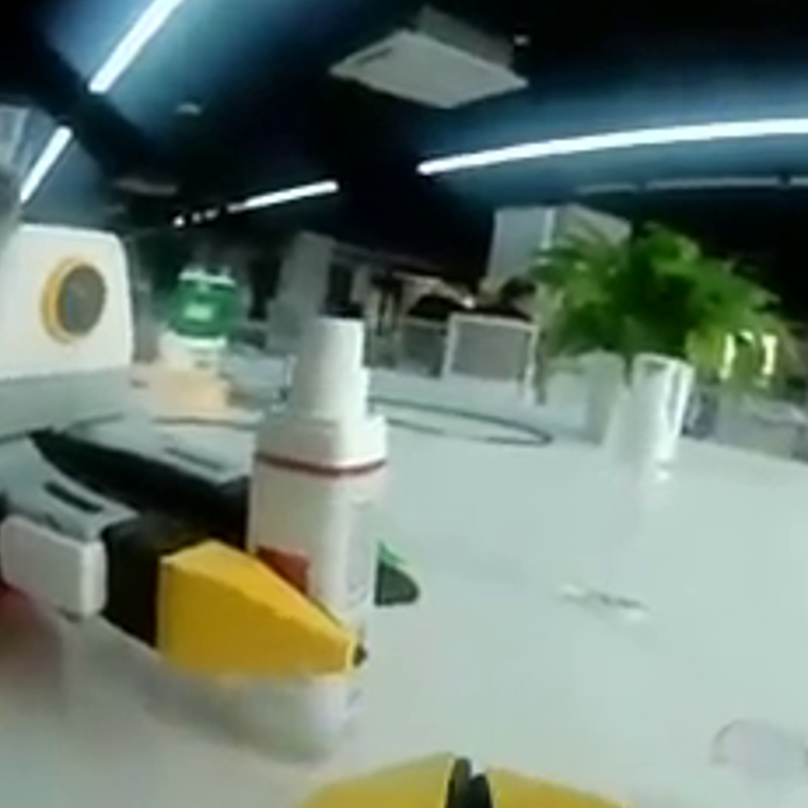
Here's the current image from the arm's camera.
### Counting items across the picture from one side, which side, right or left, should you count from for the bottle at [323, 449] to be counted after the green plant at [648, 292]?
right

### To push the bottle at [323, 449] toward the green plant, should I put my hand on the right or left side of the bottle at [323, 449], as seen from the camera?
left

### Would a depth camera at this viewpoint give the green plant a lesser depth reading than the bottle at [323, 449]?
no

